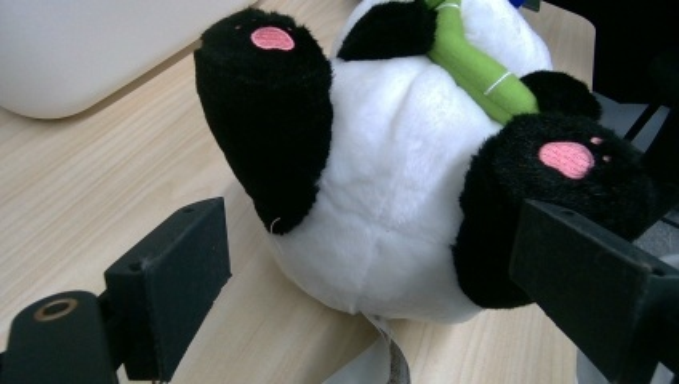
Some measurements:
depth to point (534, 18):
413 mm.
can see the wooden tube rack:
No.
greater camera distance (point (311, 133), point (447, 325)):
Point (447, 325).
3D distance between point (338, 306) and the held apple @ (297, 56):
Not in view.
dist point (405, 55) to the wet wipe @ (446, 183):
Wet wipe not found.
